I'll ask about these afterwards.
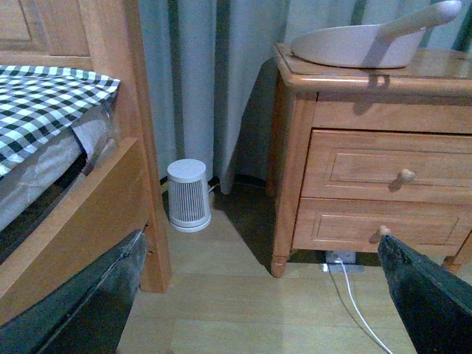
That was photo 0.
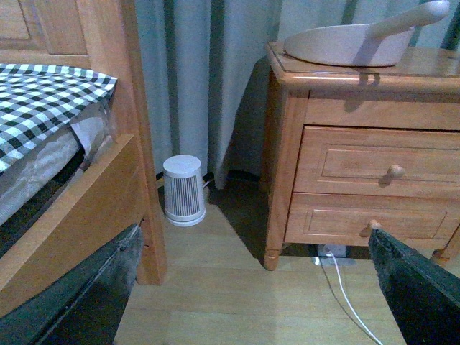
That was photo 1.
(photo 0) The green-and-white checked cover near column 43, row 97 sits thirty-five centimetres from the gripper's fingertips.
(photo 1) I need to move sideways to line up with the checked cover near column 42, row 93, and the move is twenty-three centimetres left.
